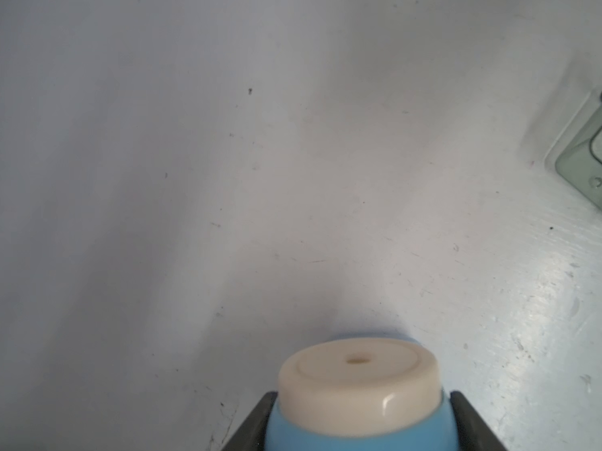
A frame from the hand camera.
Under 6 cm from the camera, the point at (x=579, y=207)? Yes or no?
No.

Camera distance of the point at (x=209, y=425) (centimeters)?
15.4 cm.

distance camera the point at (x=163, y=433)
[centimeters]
15.9 cm.

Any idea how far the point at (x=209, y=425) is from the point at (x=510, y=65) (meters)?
0.250 m.

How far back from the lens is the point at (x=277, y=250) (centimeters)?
15.4 cm.

